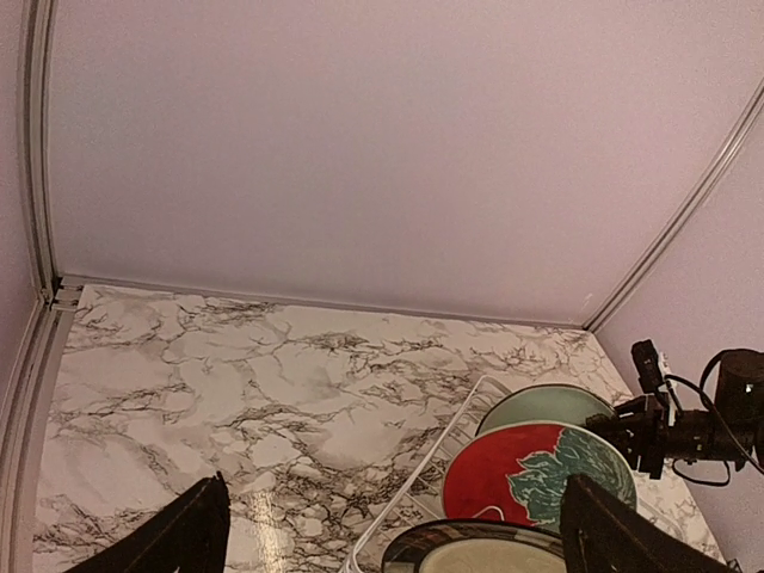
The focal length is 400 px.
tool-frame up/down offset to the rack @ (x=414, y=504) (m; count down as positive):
0.328
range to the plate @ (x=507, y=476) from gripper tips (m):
0.347
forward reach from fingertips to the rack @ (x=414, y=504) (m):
0.235
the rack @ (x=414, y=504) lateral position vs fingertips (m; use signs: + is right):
0.029
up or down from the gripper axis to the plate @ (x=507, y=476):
down
